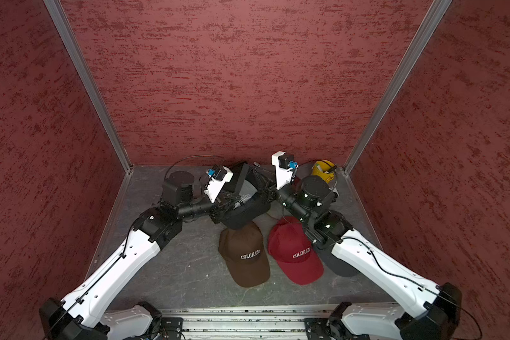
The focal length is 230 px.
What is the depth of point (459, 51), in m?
0.67
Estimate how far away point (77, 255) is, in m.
0.85
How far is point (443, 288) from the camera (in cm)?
41.6
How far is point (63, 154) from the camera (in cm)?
78.5
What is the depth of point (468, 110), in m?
0.65
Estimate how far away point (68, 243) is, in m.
0.81
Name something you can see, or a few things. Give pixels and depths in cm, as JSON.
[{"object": "red baseball cap front", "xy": [291, 249], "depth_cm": 85.6}, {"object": "aluminium base rail", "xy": [236, 326], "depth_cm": 77.0}]
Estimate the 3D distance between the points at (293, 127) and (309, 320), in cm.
78.3
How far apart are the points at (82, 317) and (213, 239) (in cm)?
61.1
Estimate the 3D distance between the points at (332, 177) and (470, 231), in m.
0.51
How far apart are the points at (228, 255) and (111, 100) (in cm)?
80.6
